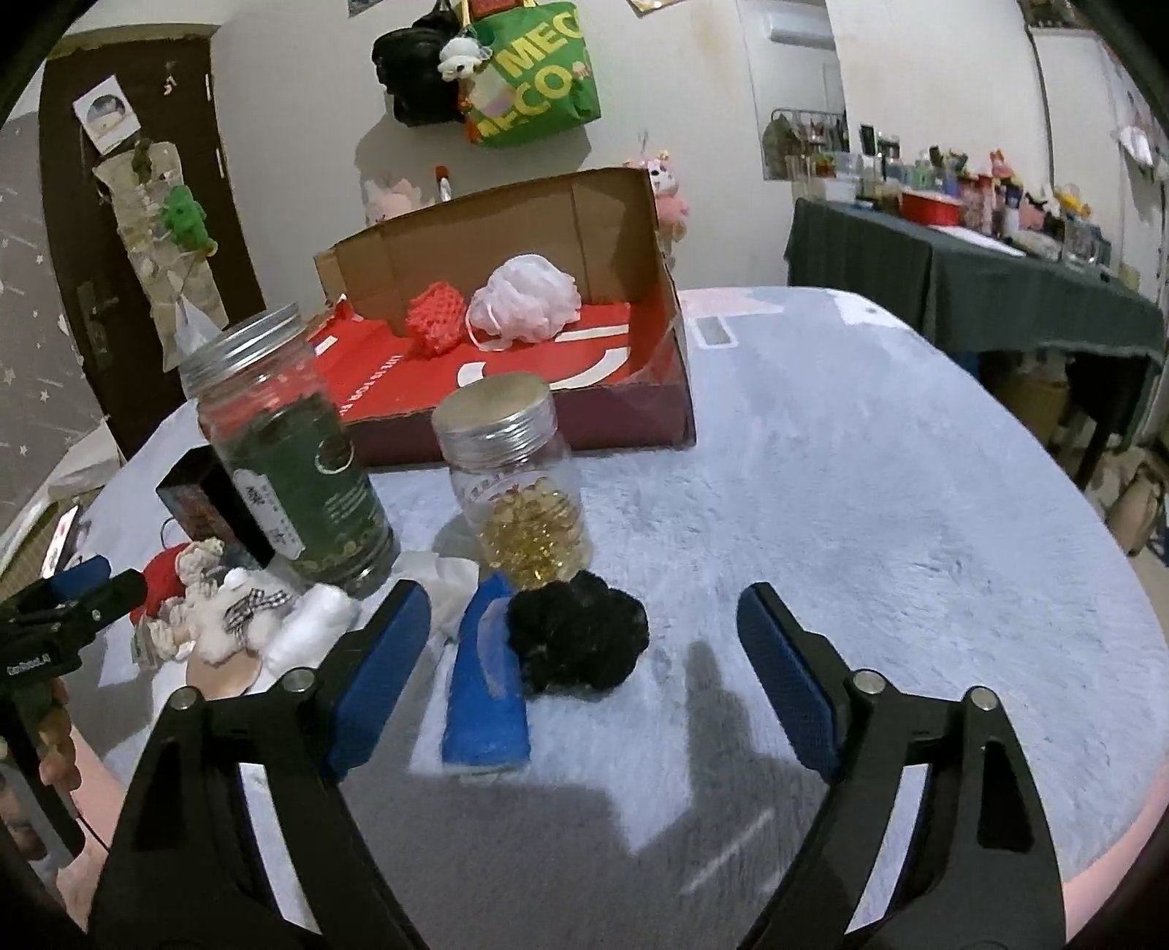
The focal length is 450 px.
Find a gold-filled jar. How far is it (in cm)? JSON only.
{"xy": [505, 450], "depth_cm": 13.4}
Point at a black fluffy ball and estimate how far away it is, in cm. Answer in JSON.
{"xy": [582, 631], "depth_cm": 12.3}
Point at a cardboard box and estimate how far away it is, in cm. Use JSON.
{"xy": [566, 215], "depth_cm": 38.6}
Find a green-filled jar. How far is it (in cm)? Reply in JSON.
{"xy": [274, 427], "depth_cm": 13.6}
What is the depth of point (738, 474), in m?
0.205
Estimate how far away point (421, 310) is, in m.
0.379
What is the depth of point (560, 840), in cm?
9.4
